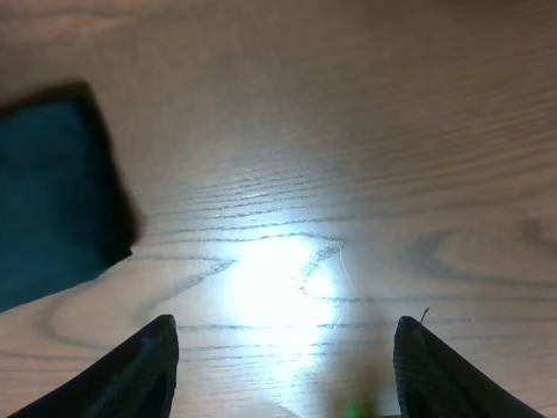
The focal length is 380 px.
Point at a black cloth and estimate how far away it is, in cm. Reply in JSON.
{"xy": [26, 222], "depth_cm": 26.2}
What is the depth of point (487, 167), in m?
0.251
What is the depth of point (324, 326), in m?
0.303
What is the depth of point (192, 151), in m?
0.272
